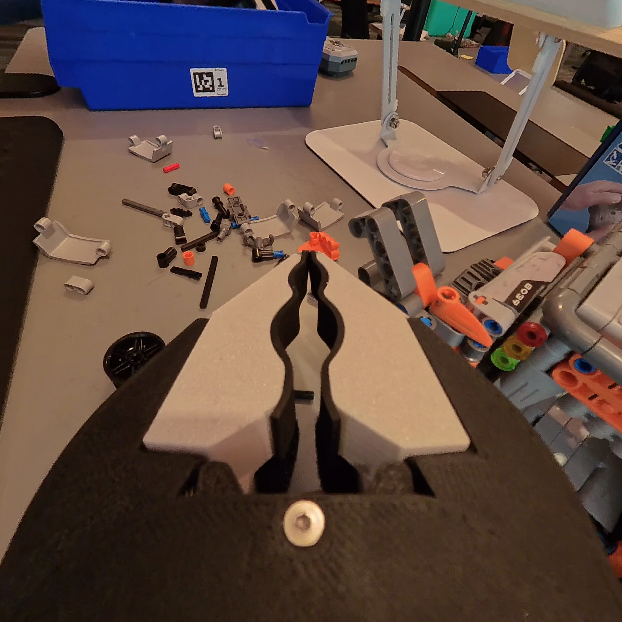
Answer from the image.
The white booklet stand at (x=421, y=165) is at a depth of 35.7 cm.
The scene depth at the black wheel at (x=134, y=356) is 18.5 cm.
The actual distance between the bin at (x=182, y=72) and the black wheel at (x=134, y=356) is close to 34.1 cm.
Between the orange-grey model at (x=607, y=365) and the bin at (x=182, y=72), the one closer to the camera is the orange-grey model.
